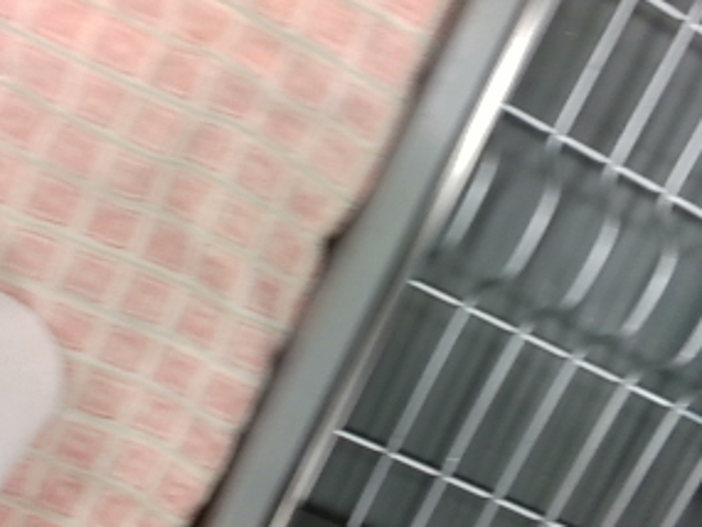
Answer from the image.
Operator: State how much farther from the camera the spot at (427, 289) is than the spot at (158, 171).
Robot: 0.082 m
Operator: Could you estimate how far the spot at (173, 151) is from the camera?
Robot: 0.288 m
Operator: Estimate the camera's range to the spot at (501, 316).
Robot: 0.381 m
